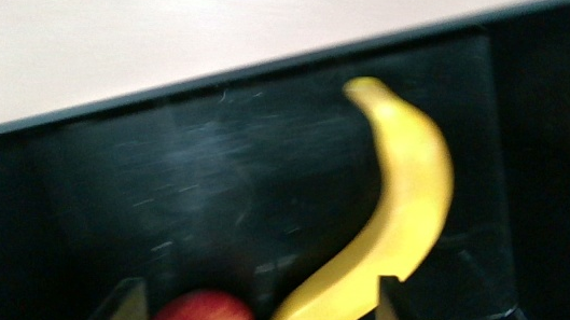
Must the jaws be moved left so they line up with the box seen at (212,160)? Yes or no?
Yes

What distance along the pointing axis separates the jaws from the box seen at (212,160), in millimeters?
Approximately 124 millimeters

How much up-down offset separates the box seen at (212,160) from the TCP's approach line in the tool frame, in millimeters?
32 millimeters up

